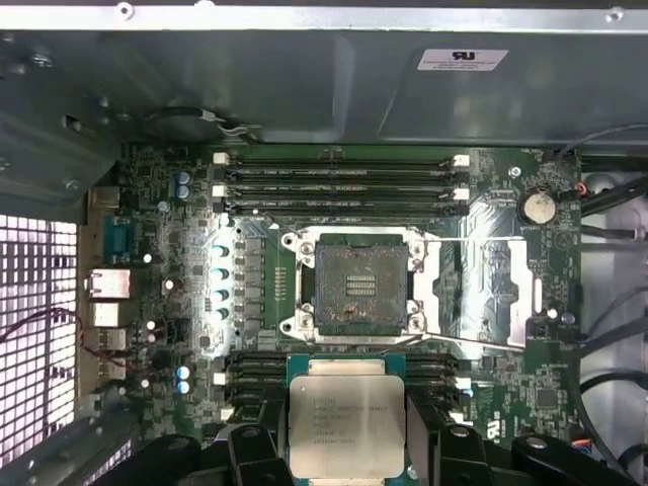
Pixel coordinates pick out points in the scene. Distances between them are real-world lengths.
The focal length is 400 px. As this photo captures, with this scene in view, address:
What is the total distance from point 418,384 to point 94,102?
0.788 ft

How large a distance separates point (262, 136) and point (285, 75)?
97 millimetres

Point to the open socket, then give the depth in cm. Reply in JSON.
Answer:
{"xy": [357, 284], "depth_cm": 25.7}

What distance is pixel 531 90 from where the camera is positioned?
0.575 ft

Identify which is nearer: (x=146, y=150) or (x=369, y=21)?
(x=369, y=21)

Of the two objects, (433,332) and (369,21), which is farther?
(433,332)

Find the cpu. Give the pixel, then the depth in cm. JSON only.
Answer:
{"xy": [346, 419], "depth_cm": 14.9}

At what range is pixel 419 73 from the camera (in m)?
0.162

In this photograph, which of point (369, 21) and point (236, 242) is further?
point (236, 242)

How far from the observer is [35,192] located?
0.182m

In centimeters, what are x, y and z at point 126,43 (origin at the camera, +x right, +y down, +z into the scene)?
(-6.1, -6.4, 12.4)

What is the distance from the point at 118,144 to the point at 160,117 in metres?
0.029

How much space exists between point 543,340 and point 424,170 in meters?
0.135

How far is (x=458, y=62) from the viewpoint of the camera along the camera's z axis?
0.152 metres

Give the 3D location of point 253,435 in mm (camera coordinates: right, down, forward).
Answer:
(-19, 51, 108)

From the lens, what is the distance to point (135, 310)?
25.4 centimetres

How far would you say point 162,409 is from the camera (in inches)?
10.28

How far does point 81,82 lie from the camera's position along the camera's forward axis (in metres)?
0.168

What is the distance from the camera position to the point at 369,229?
0.260 metres
